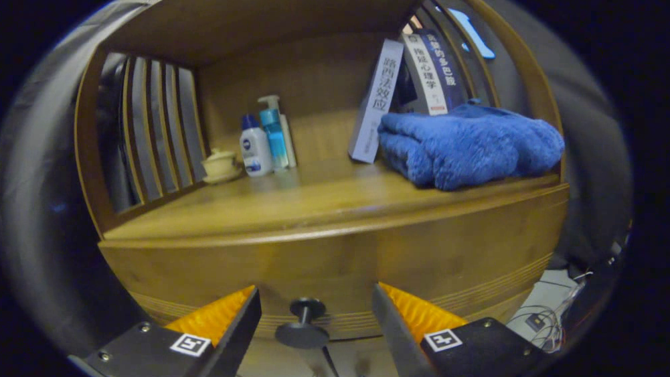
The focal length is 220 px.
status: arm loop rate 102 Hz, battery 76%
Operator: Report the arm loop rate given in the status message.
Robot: 102 Hz
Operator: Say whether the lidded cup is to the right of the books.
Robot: No, it isn't.
Operator: Calculate the distance from point (289, 280) to the fluffy blue towel at (470, 146).
Robot: 16.6 cm
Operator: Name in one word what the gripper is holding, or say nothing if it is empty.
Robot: nothing
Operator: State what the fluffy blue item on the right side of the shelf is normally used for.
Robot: drying things
Operator: Of the fluffy blue towel at (470, 146) and point (233, 179), which one is farther from the camera?
Robot: Point (233, 179)
Operator: How much distance separates the camera from the lidded cup at (220, 165)?
Robot: 38.1 cm
